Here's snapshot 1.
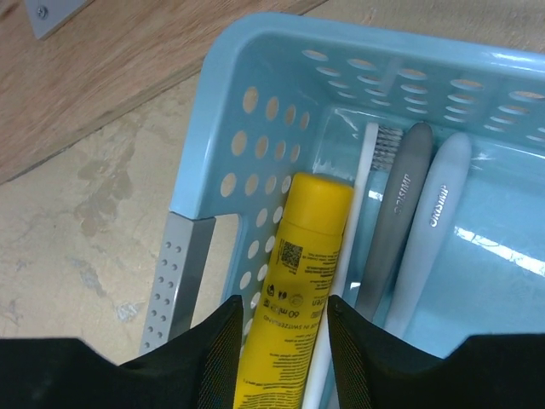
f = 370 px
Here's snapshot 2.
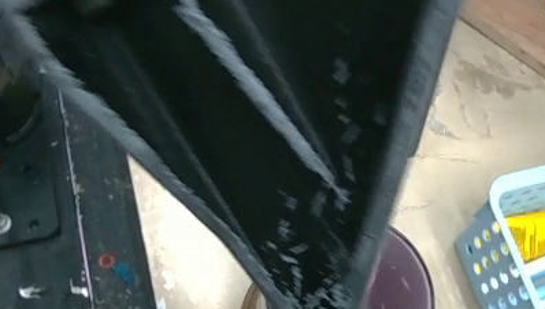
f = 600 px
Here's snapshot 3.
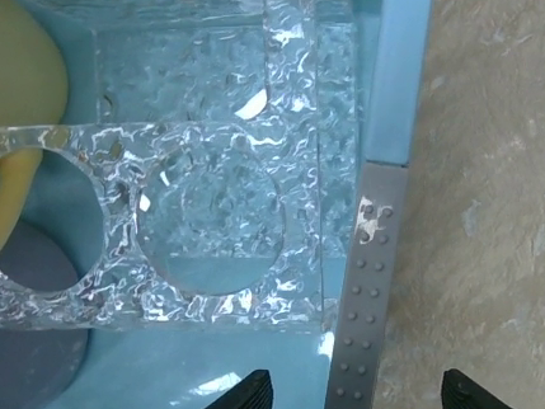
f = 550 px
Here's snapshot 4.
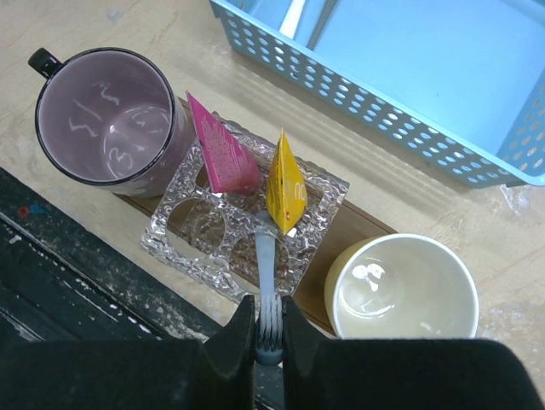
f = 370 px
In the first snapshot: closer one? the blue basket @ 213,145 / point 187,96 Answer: blue basket @ 213,145
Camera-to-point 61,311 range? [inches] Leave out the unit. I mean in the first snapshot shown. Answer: 10.8
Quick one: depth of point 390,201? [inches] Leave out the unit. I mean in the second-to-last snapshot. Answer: 4.9
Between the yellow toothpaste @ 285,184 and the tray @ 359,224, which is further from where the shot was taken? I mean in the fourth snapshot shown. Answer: tray
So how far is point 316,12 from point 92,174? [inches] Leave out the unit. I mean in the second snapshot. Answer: 15.2
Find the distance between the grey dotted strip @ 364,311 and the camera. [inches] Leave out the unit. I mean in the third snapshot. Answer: 5.0
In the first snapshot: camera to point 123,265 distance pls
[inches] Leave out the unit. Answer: 9.7
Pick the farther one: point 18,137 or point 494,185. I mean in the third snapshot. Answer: point 494,185
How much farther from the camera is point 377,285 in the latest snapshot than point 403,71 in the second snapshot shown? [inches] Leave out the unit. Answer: 9.3
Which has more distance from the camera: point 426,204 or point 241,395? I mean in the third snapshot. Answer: point 426,204
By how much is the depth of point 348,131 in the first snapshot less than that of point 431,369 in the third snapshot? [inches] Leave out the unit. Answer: 1.1
